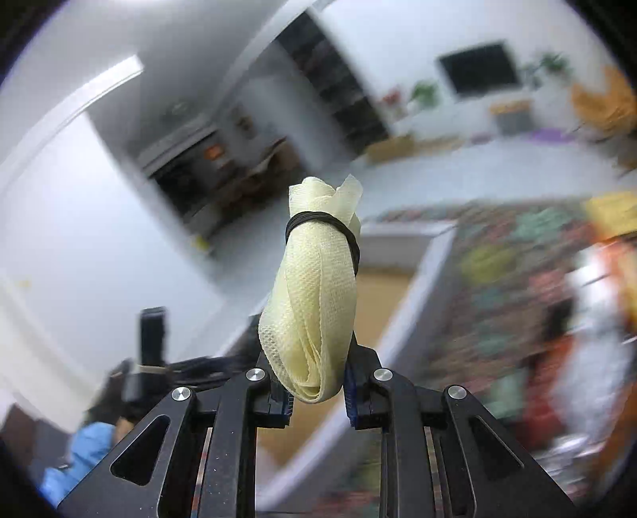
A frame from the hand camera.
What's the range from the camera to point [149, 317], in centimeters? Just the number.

19.7

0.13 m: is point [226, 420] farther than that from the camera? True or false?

False

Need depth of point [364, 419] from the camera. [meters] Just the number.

0.068

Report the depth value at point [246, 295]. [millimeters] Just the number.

2040

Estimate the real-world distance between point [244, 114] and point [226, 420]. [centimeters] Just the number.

480.9

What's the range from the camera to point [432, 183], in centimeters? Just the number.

192.4

